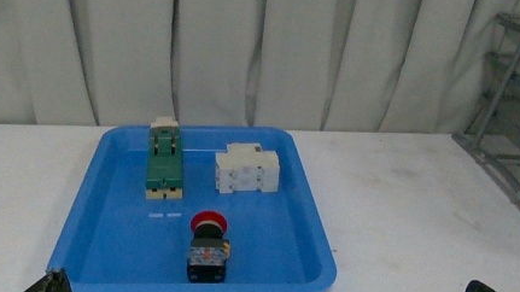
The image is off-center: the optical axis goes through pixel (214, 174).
Query: Determine the vector, in centimetres, from the camera's origin to the white blocky component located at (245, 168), with components along x right, y down, z forward.
Result: 3.8, -0.8, 59.0
